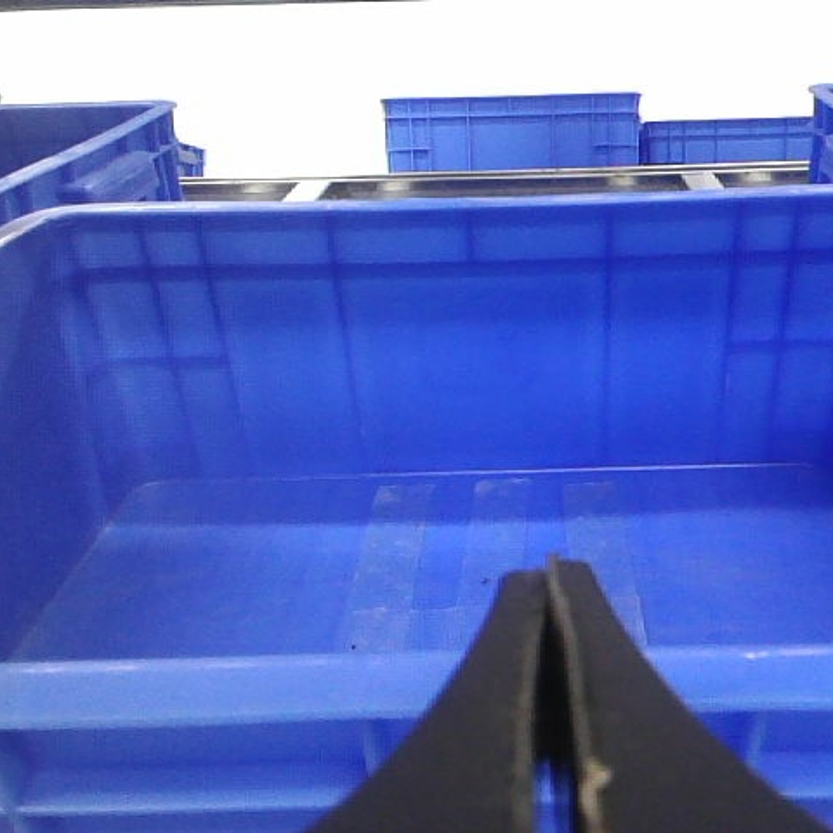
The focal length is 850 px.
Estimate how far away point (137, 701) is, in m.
0.143
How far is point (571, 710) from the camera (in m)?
0.081
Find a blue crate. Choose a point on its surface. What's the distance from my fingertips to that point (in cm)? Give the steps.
Where the fingertips would meet: at (548, 629), depth ≈ 11.7 cm
Blue crate: at (519, 131), depth ≈ 123.6 cm
Ahead = object depth − fingertip depth = 123.6 − 11.7 = 111.9 cm
Right of the fingertips ≈ -3.5 cm
Down from the fingertips ≈ -42.0 cm
Total distance = √(ahead² + right² + down²) = √(111.9² + (-3.5)² + (-42.0)²) = 119.6 cm
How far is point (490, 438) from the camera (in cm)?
46.3
